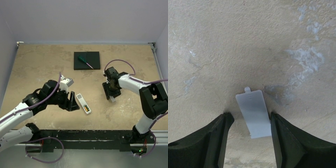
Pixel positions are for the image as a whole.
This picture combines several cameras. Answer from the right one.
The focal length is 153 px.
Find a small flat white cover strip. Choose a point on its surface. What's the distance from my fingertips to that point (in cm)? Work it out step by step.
Where the fingertips would meet: at (249, 113), depth ≈ 14.8 cm
Small flat white cover strip: at (253, 112), depth ≈ 14.7 cm
Ahead = object depth − fingertip depth = 14.7 − 14.8 = -0.1 cm
Right of the fingertips ≈ 0.4 cm
Down from the fingertips ≈ -0.1 cm
Total distance = √(ahead² + right² + down²) = √((-0.1)² + 0.4² + (-0.1)²) = 0.4 cm
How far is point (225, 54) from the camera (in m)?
0.115
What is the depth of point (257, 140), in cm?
17.4
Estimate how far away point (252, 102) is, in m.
0.140
